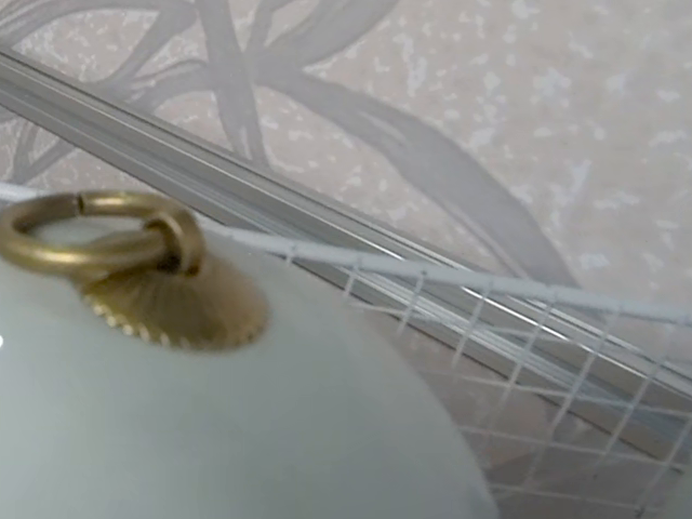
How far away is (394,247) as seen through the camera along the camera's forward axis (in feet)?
1.383

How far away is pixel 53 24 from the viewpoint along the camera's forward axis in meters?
0.481

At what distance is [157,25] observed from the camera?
0.453 metres

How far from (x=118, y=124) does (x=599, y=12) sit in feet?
0.855

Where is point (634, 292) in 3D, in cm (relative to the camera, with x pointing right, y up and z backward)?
(11.5, -1.0, -40.3)

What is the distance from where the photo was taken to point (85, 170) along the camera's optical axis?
1.652 feet

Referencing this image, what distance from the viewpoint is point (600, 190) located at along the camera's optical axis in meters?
0.393

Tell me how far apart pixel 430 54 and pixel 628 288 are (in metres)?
0.128

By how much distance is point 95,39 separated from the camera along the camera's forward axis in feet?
1.551

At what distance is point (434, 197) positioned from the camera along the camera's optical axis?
16.57 inches

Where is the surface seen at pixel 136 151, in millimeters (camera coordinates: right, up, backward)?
(-130, 63, -463)

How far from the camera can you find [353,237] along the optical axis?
423 mm

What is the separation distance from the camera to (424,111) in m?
0.411

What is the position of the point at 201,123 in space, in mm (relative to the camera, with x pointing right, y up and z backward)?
(-87, 78, -460)
